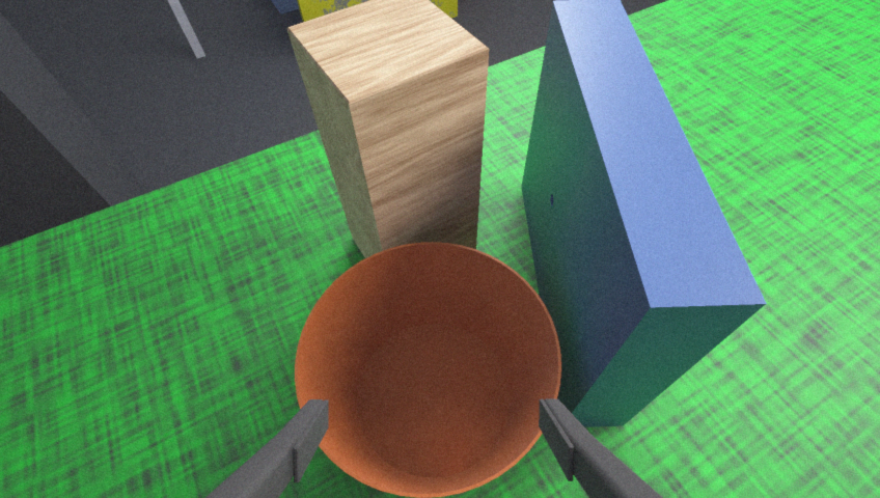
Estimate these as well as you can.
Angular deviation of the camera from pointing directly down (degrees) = 35 degrees
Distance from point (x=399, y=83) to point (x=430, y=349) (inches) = 7.2 in
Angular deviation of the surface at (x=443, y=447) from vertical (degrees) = 90 degrees
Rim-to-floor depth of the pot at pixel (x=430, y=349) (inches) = 2.9 in
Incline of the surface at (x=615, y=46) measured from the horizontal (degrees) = 0 degrees
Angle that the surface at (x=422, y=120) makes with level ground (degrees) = 90 degrees
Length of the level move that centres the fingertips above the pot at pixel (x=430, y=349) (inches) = 2.1 in
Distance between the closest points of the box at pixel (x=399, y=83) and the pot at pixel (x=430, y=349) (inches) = 0.3 in
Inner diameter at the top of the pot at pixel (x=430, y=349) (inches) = 5.3 in
